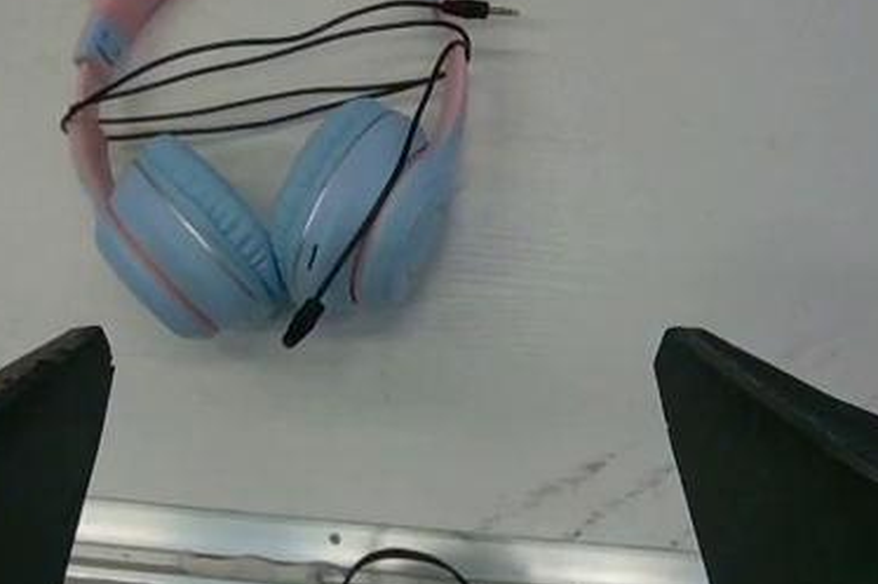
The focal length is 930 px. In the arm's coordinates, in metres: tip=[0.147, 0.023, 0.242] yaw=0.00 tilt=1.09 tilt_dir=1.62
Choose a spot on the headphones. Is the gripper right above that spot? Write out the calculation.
Headphones: at (191, 240)
Where the gripper would land: (437, 395)
Offset right in the picture ≈ -0.087 m
Offset up in the picture ≈ 0.055 m
Picture right, in the arm's axes = (cos(yaw), sin(yaw)) = (cos(0.00), sin(0.00)) = (1.000, 0.000)
Picture up, in the arm's axes = (-sin(yaw), cos(yaw)) = (0.000, 1.000)
Move = offset right * picture right + offset up * picture up = -0.087 * (1.000, 0.000) + 0.055 * (0.000, 1.000) = (-0.087, 0.055) m
Goal = tip + move = (0.147, 0.023) + (-0.087, 0.055) = (0.060, 0.078) m
Distance to move = sqrt((-0.087)^2 + 0.055^2) = 0.103 m
Lined up (within 0.02 m)? 0.103 >= 0.02, so no
